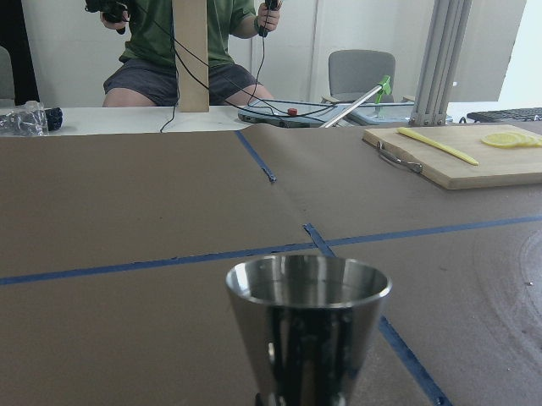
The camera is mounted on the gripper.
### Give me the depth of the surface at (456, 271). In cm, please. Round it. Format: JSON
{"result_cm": 34}

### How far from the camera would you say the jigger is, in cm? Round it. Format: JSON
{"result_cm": 15}

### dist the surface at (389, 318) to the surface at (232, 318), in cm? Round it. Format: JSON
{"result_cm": 11}

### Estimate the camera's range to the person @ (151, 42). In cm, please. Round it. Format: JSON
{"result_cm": 147}

